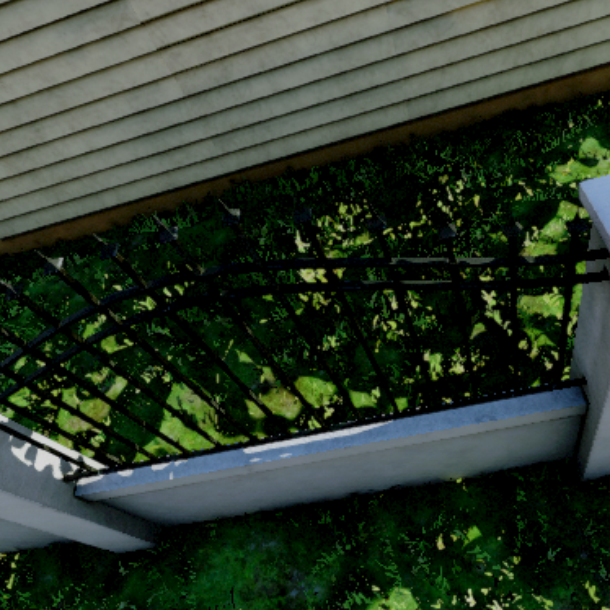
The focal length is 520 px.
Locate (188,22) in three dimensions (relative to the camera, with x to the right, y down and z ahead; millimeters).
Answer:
(-985, -2412, 4242)

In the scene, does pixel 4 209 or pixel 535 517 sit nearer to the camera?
pixel 535 517

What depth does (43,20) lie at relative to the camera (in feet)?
13.7

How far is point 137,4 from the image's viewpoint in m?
4.11

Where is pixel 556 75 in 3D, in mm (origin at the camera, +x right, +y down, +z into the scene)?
(2457, -2239, 4798)

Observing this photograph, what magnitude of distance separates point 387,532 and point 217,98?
155 inches

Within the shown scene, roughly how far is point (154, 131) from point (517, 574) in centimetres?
476

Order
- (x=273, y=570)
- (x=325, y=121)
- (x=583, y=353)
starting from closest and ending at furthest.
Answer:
1. (x=583, y=353)
2. (x=273, y=570)
3. (x=325, y=121)

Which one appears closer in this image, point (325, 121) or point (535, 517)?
point (535, 517)

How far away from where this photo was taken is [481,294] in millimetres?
4258

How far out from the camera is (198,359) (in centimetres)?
484

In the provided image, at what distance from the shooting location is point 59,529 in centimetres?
348

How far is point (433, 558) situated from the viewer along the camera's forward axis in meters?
3.40

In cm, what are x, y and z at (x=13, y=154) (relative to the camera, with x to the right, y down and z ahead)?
(-297, -157, 531)

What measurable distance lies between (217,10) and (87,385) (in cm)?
337

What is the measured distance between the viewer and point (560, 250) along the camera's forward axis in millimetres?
4235

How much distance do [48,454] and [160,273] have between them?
8.98 feet

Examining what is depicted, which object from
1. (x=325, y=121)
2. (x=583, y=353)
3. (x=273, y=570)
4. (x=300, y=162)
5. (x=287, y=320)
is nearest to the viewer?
(x=583, y=353)

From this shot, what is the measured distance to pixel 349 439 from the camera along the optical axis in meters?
2.93

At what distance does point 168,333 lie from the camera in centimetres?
508

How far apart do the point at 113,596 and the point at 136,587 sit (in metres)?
0.18

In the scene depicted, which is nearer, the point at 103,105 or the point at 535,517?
the point at 535,517

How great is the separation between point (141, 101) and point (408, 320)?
399cm
